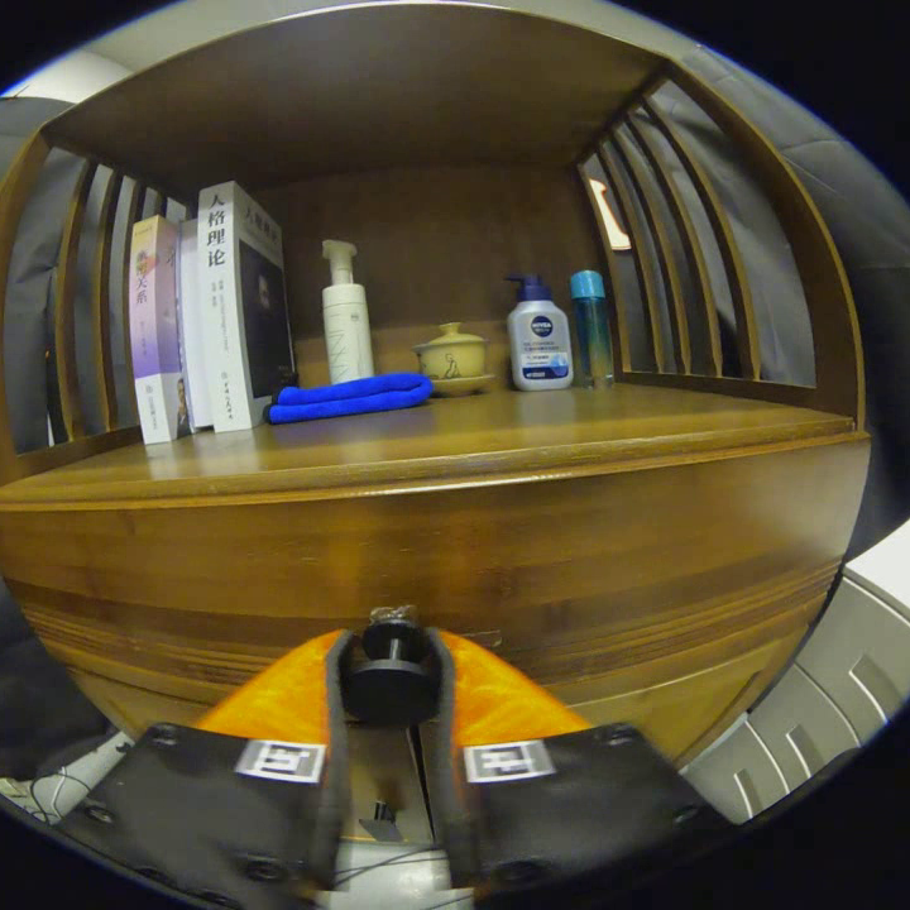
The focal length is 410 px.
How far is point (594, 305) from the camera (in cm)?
36.0
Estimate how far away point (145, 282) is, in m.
0.269
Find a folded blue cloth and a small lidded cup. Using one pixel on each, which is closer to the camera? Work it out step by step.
Folded blue cloth: at (348, 397), depth ≈ 33.1 cm
Small lidded cup: at (450, 355), depth ≈ 38.0 cm
Compare the depths: 33.1 < 38.0
Closer to the camera: folded blue cloth
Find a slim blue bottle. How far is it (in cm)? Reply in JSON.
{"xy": [589, 325], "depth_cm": 37.2}
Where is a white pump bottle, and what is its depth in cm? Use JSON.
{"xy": [348, 315], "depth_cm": 36.4}
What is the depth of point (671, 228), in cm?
26.3
